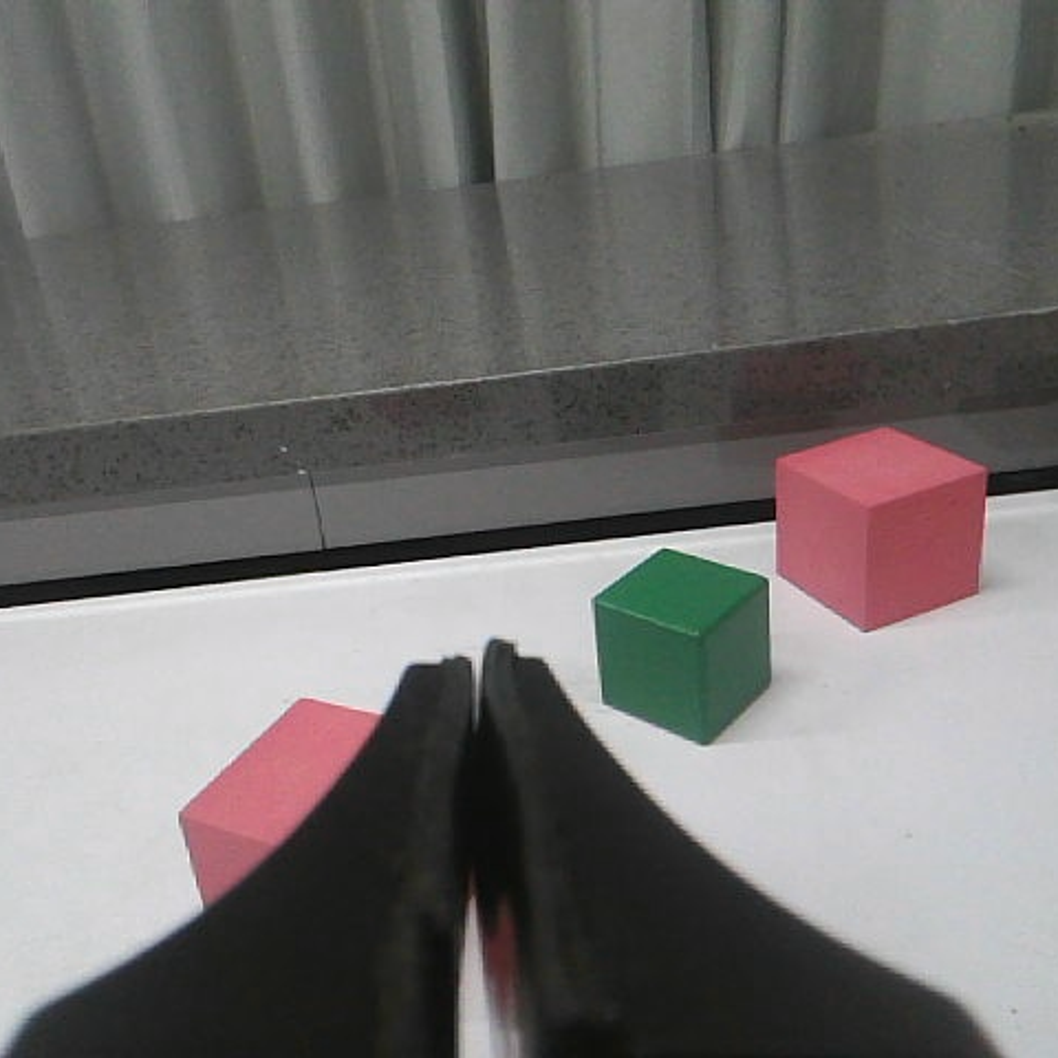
Operator: What's the depth of the green cube seen at [679, 622] in this frame?
Robot: Approximately 39.0 cm
Operator: Grasp planning: width of the green cube seen at [679, 622]?
Robot: Approximately 6.5 cm
